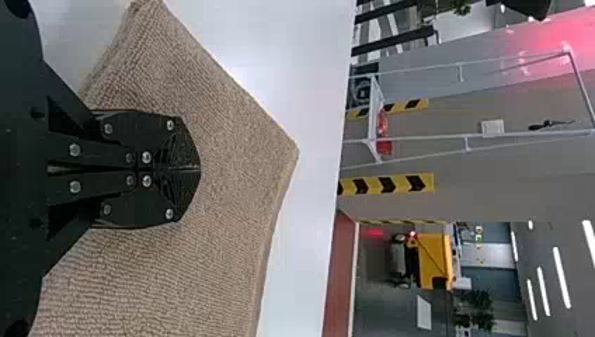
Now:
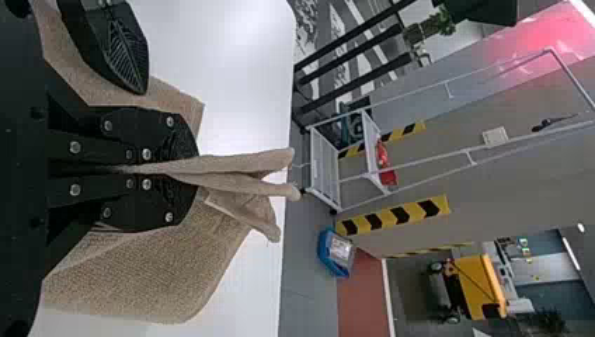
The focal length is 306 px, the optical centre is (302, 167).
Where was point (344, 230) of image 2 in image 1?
hidden
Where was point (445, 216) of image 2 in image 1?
[428, 193]
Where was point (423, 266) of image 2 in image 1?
[388, 235]
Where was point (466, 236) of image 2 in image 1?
[440, 215]
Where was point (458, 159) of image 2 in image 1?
[454, 142]
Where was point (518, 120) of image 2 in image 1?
[519, 115]
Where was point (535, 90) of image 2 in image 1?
[542, 90]
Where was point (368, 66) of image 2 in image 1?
[378, 34]
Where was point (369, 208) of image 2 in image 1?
[359, 173]
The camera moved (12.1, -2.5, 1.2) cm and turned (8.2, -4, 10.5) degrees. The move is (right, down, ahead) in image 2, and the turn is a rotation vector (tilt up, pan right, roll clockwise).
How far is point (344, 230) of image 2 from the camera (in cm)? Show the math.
In image 1: hidden, so can't triangulate
Depth ≈ 223.6 cm
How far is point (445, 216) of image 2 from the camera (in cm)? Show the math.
In image 1: (428, 193)
Lens distortion: small
Without the rotation = (428, 193) rotated by (-8.2, 4, -10.5) degrees = (463, 212)
Disparity in x = 463 − 445 = 18 px
Pixels from centre = 463 − 302 = 161 px
Depth = (focal length × move right − pixels from centre × move ahead) / disparity = (306 × 12.1 − 161 × 1.2) / 18 = (3702.6 − 193.2) / 18 = 3509.4 / 18 = 195.0 cm
